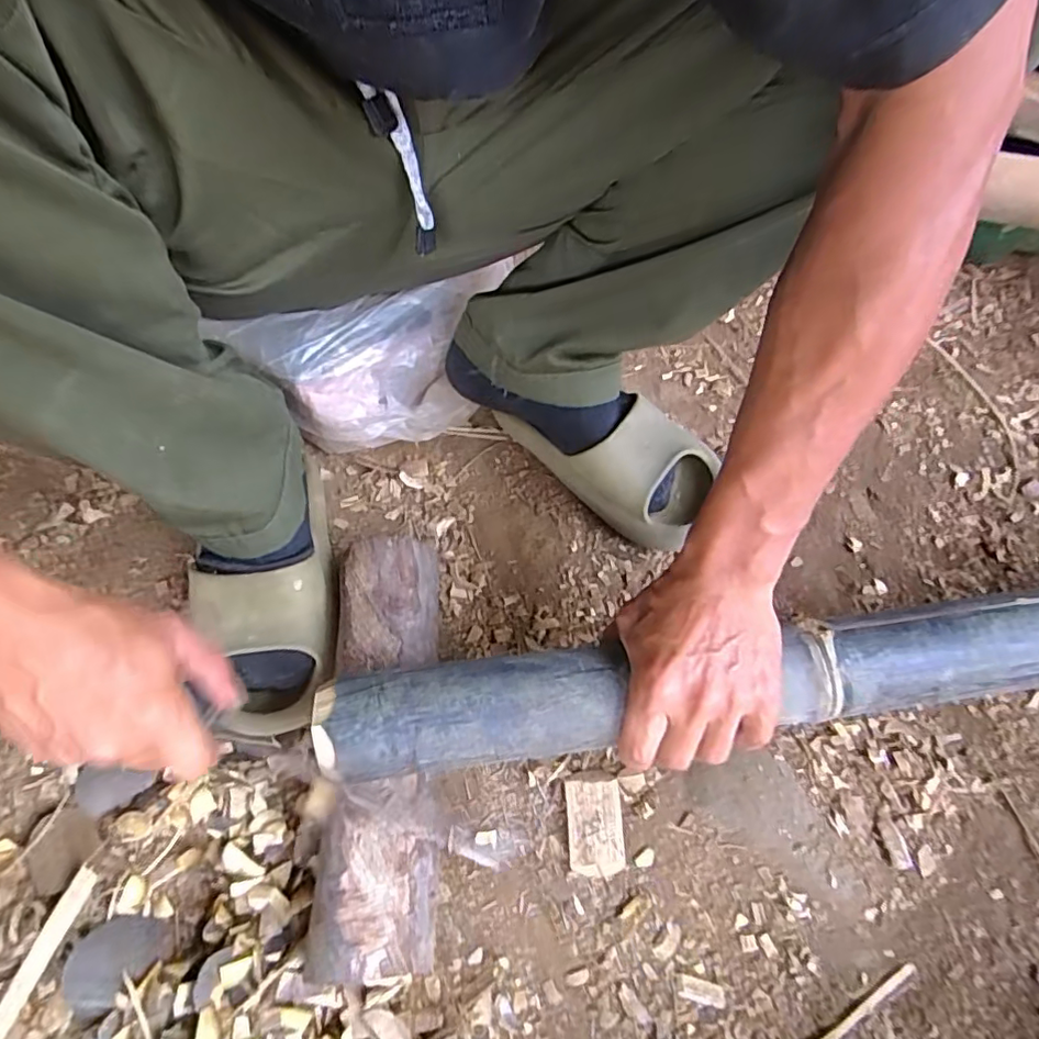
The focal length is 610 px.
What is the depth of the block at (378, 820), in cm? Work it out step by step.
Opposite edges: (384, 535), (367, 986)
Real span ≈ 30.7 cm
Span in the image = √((384 - 367)² + (986 - 535)²) = 451 px
Depth = focal length × real span / span in the image = 610 × 30.7 / 451 = 41.5 cm
